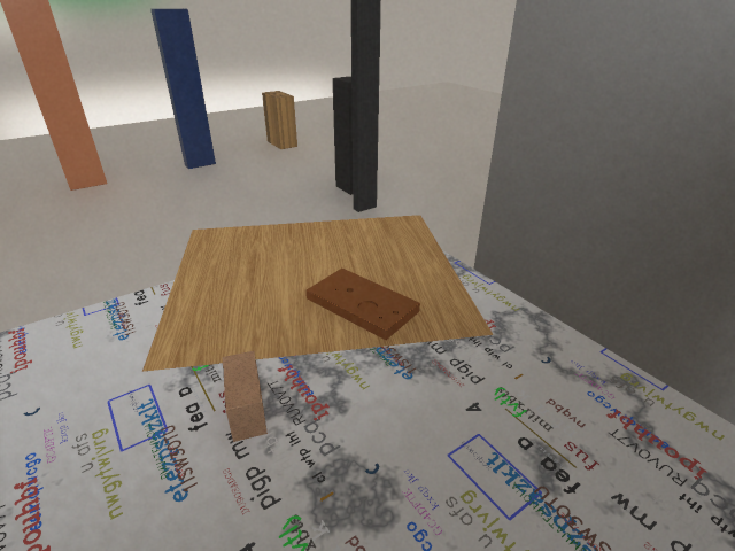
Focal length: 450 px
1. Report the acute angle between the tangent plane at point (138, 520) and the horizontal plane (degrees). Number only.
0
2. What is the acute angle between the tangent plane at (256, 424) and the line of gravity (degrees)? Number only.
0
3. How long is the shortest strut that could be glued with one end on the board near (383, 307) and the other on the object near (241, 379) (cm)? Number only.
15.0
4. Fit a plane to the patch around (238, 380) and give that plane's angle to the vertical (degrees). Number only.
90
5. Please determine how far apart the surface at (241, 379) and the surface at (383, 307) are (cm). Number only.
22.7
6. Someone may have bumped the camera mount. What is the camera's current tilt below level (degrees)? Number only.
33
